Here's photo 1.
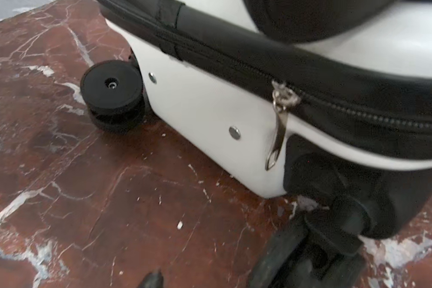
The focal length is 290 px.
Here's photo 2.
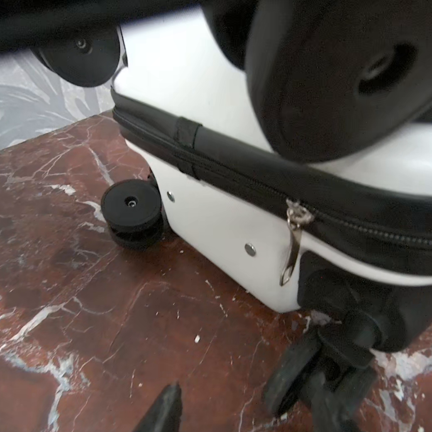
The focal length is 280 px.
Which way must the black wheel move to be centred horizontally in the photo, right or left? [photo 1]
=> left
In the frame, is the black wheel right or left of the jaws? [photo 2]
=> right
